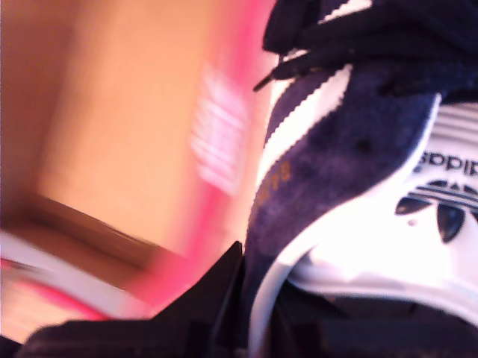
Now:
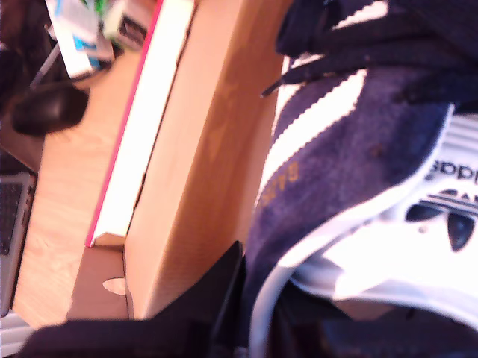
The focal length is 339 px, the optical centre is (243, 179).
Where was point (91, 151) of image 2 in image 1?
out of view
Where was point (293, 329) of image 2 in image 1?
on the gripper
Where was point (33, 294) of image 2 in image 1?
out of view
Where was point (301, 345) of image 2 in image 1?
on the gripper
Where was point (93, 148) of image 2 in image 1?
out of view
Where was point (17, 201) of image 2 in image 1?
out of view
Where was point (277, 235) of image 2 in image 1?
moved
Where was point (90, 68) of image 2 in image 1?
out of view
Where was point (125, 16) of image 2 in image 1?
out of view
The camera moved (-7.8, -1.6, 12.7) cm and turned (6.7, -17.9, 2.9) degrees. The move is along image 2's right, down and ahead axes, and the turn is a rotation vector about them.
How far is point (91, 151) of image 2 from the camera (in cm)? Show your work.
Same point in image 1: out of view, so can't triangulate
Estimated depth ≈ 50.3 cm
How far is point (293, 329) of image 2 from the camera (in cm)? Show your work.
Same point in image 1: it moves with the camera, so can't triangulate
Estimated depth ≈ 7.2 cm
